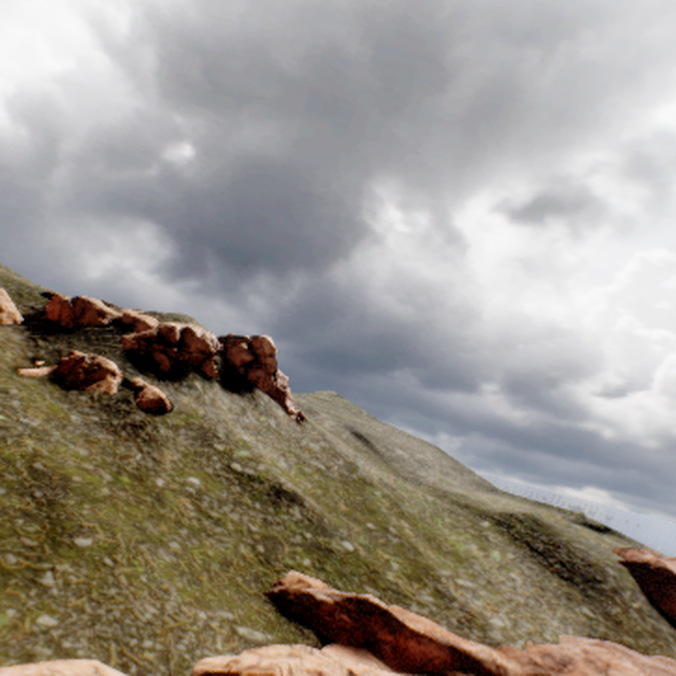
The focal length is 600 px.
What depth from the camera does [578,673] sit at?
47.2 meters

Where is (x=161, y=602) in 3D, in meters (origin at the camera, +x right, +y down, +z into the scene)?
(-10.60, 15.93, 34.84)

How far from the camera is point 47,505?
39084 mm

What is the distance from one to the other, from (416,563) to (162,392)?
3024 cm

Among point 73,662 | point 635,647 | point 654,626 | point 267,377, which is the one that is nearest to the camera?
point 73,662

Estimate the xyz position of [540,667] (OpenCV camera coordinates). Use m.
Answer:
(15.50, 25.41, 45.32)

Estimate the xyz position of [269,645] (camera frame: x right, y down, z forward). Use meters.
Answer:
(-4.35, 19.38, 36.63)

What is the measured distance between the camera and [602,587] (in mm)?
64261

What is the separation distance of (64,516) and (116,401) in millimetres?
19508

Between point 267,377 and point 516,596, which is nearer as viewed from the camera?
point 516,596

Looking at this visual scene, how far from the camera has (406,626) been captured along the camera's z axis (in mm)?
40739

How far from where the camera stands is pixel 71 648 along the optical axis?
2899 centimetres

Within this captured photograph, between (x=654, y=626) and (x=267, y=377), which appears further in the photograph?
(x=267, y=377)

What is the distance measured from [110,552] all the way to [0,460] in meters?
11.7

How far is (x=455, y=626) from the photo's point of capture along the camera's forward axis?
46965 mm

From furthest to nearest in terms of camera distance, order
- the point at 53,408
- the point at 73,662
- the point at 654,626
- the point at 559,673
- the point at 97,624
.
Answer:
the point at 654,626
the point at 53,408
the point at 559,673
the point at 97,624
the point at 73,662

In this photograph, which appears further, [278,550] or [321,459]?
[321,459]

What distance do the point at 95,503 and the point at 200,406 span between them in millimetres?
22238

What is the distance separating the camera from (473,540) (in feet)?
216

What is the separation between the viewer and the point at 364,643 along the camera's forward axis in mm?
40221

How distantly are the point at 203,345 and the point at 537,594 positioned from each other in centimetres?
4421

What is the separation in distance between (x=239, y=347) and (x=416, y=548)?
112ft

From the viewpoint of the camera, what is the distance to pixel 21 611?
98.0ft
